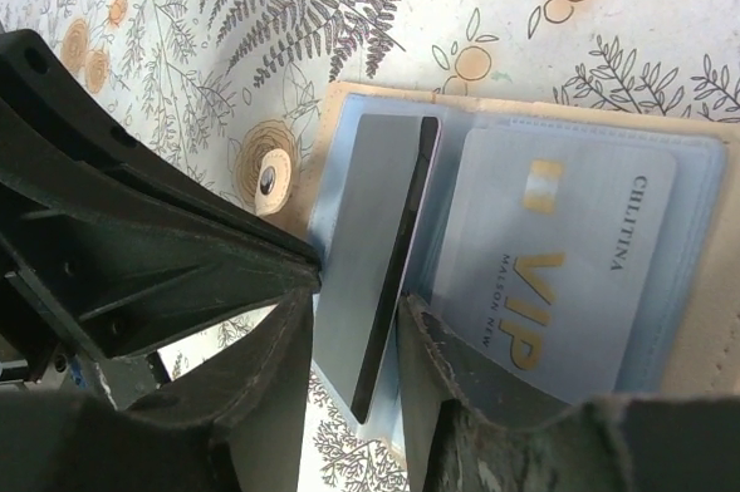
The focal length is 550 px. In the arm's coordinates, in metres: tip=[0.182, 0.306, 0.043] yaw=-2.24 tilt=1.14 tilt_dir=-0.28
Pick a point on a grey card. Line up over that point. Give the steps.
Grey card: pixel (377, 217)
Spot straight below the gripper: (378, 302)
Error right in the picture ~ 0.000 m
Error up in the picture ~ 0.024 m
Picture right, in the arm's axes = (cos(yaw), sin(yaw)) = (cos(-2.24), sin(-2.24)) = (-0.620, -0.784)
Picture up, in the arm's axes = (-sin(yaw), cos(yaw)) = (0.784, -0.620)
Move = error right * picture right + error up * picture up = 0.000 * (-0.620, -0.784) + 0.024 * (0.784, -0.620) = (0.019, -0.015) m
Goal = tip + move = (0.182, 0.306) + (0.019, -0.015) = (0.201, 0.291) m
Distance to move = sqrt(0.019**2 + (-0.015)**2) = 0.024 m
Lined up before moving (within 0.02 m)? 0.024 >= 0.02, so no
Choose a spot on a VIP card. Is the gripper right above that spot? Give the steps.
VIP card: pixel (559, 255)
Spot straight below the gripper: (378, 302)
Error right in the picture ~ 0.056 m
Error up in the picture ~ 0.010 m
Picture right, in the arm's axes = (cos(yaw), sin(yaw)) = (cos(-2.24), sin(-2.24)) = (-0.620, -0.784)
Picture up, in the arm's axes = (-sin(yaw), cos(yaw)) = (0.784, -0.620)
Move = error right * picture right + error up * picture up = 0.056 * (-0.620, -0.784) + 0.010 * (0.784, -0.620) = (-0.027, -0.050) m
Goal = tip + move = (0.182, 0.306) + (-0.027, -0.050) = (0.155, 0.256) m
Distance to move = sqrt((-0.027)**2 + (-0.050)**2) = 0.057 m
Lined up (within 0.02 m)? 0.057 >= 0.02, so no
